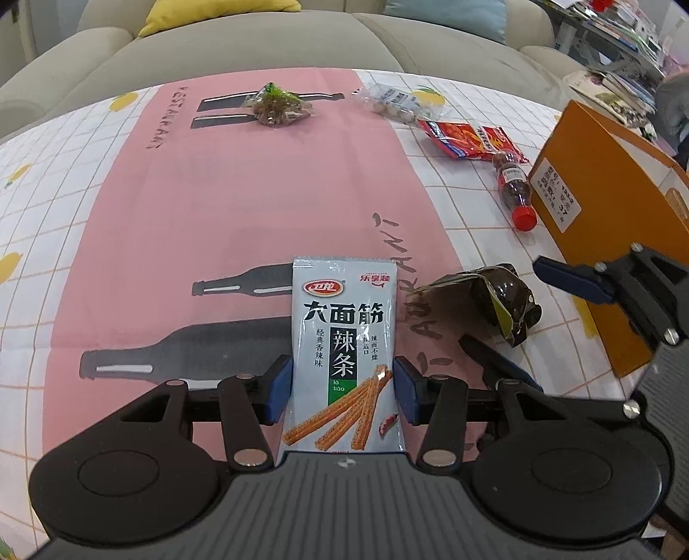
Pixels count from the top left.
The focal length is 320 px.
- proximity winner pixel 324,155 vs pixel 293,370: pixel 293,370
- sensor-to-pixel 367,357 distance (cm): 15.4
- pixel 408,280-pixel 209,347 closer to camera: pixel 209,347
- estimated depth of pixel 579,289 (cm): 14.3
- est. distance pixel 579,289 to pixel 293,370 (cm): 15.8
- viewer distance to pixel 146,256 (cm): 19.1
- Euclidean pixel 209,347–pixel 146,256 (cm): 8.7
